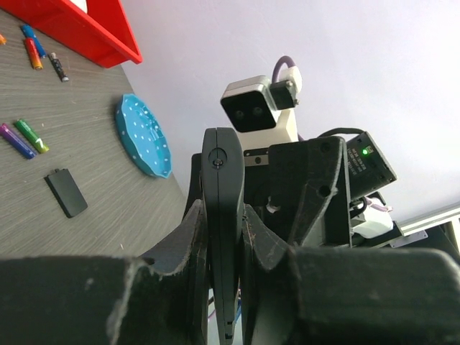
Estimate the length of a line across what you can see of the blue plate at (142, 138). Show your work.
True span: about 18.3 cm
Edges: (122, 97), (162, 177)
Span in pixels = sqrt((162 - 122)^2 + (177 - 97)^2) = 89 px
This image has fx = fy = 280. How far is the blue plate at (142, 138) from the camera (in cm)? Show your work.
Distance = focal length * true span / span in pixels = 280 * 18.3 / 89 = 57.6 cm
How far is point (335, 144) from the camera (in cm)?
19.3
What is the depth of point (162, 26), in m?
0.690
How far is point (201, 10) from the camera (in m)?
0.680
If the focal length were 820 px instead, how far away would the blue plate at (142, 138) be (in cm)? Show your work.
Distance = focal length * true span / span in pixels = 820 * 18.3 / 89 = 168.6 cm
